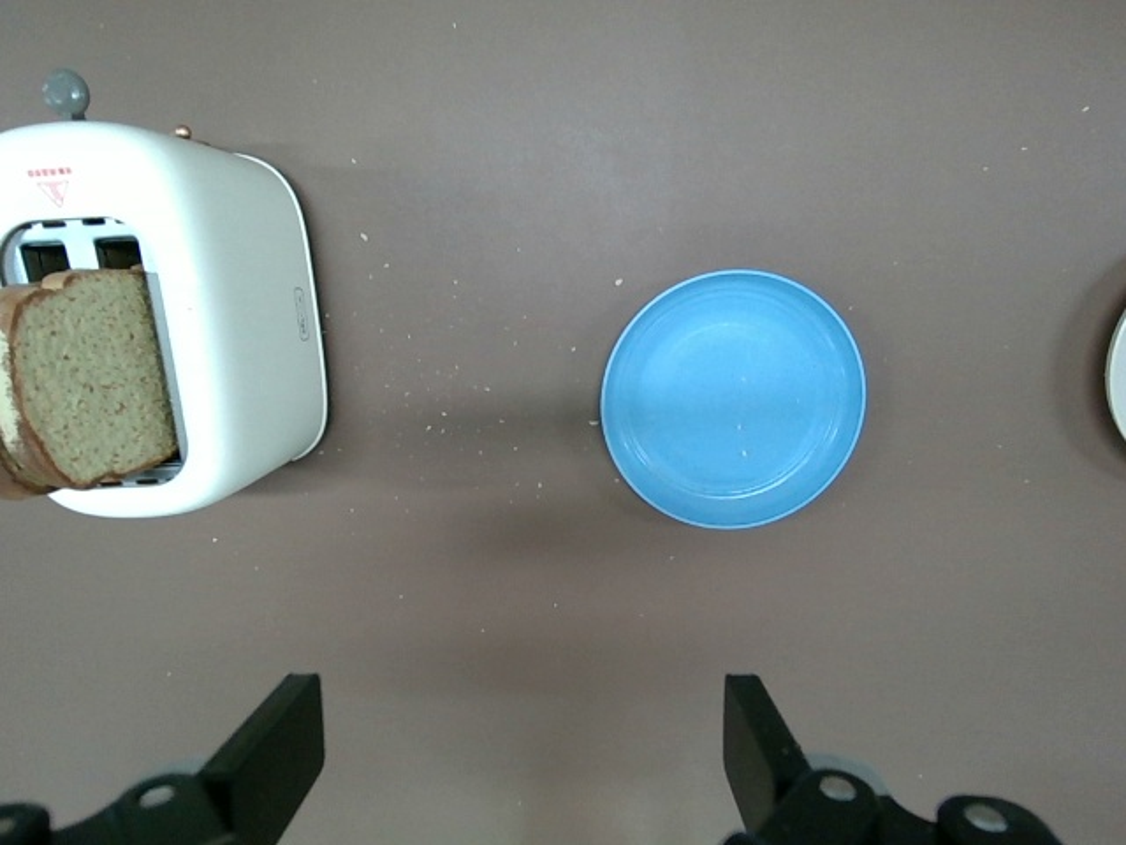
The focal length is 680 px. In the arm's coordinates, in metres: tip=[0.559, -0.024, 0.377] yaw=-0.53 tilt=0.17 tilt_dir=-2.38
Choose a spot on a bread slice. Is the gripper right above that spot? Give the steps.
Bread slice: at (83, 388)
Where the gripper would land: (579, 385)
Gap right in the image: about -0.242 m
Gap up in the image: about 0.040 m
Image right, in the arm's axes = (cos(yaw), sin(yaw)) = (cos(-0.53), sin(-0.53)) = (0.863, -0.506)
Image up, in the arm's axes = (-sin(yaw), cos(yaw)) = (0.506, 0.863)
Move = gap right * image right + gap up * image up = -0.242 * (0.863, -0.506) + 0.040 * (0.506, 0.863) = (-0.189, 0.157) m
Target = tip + move = (0.559, -0.024) + (-0.189, 0.157) = (0.370, 0.133) m
Length of the move = sqrt((-0.189)^2 + 0.157^2) = 0.246 m
Lined up (within 0.02 m)? 0.246 >= 0.02, so no
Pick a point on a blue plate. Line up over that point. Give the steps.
Blue plate: at (732, 388)
Where the gripper would land: (579, 385)
Gap right in the image: about 0.119 m
Gap up in the image: about -0.002 m
Image right, in the arm's axes = (cos(yaw), sin(yaw)) = (cos(-0.53), sin(-0.53)) = (0.863, -0.506)
Image up, in the arm's axes = (-sin(yaw), cos(yaw)) = (0.506, 0.863)
Move = gap right * image right + gap up * image up = 0.119 * (0.863, -0.506) + (-0.002) * (0.506, 0.863) = (0.102, -0.062) m
Target = tip + move = (0.559, -0.024) + (0.102, -0.062) = (0.661, -0.086) m
Length of the move = sqrt(0.102^2 + (-0.062)^2) = 0.119 m
Lined up to begin with (within 0.02 m)? 0.119 >= 0.02, so no
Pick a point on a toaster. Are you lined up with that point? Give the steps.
Toaster: at (95, 194)
Where the gripper would land: (579, 385)
Gap right in the image: about -0.248 m
Gap up in the image: about 0.136 m
Image right, in the arm's axes = (cos(yaw), sin(yaw)) = (cos(-0.53), sin(-0.53)) = (0.863, -0.506)
Image up, in the arm's axes = (-sin(yaw), cos(yaw)) = (0.506, 0.863)
Move = gap right * image right + gap up * image up = -0.248 * (0.863, -0.506) + 0.136 * (0.506, 0.863) = (-0.145, 0.243) m
Target = tip + move = (0.559, -0.024) + (-0.145, 0.243) = (0.414, 0.219) m
Length of the move = sqrt((-0.145)^2 + 0.243^2) = 0.283 m
Lined up (within 0.02 m)? 0.283 >= 0.02, so no
